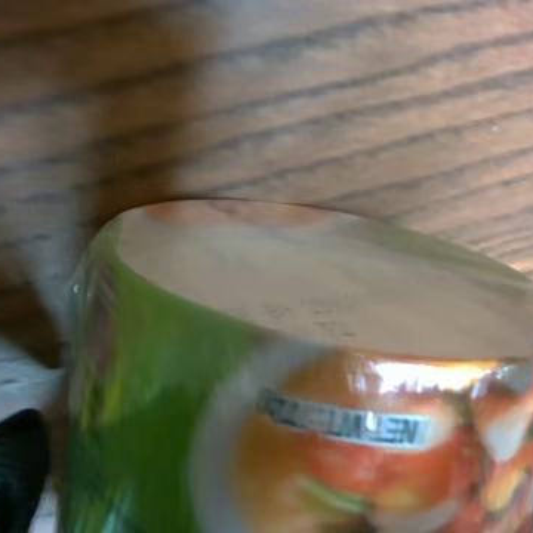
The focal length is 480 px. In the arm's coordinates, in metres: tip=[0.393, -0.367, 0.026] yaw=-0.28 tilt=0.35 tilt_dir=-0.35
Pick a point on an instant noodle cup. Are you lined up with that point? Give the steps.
Instant noodle cup: pixel (323, 361)
Going straight down, the gripper lands at: (245, 348)
Offset right in the image ~ -0.003 m
Offset up in the image ~ 0.037 m (as if seen from straight overhead; perspective puts the point's pixel below the landing spot)
Image right, in the arm's axes = (cos(yaw), sin(yaw)) = (cos(-0.28), sin(-0.28)) = (0.961, -0.276)
Image up, in the arm's axes = (-sin(yaw), cos(yaw)) = (0.276, 0.961)
Move = offset right * image right + offset up * image up = -0.003 * (0.961, -0.276) + 0.037 * (0.276, 0.961) = (0.007, 0.036) m
Goal = tip + move = (0.393, -0.367) + (0.007, 0.036) = (0.400, -0.331) m
Distance to move = sqrt(0.007**2 + 0.036**2) = 0.037 m
Lined up (within 0.02 m)? 0.037 >= 0.02, so no
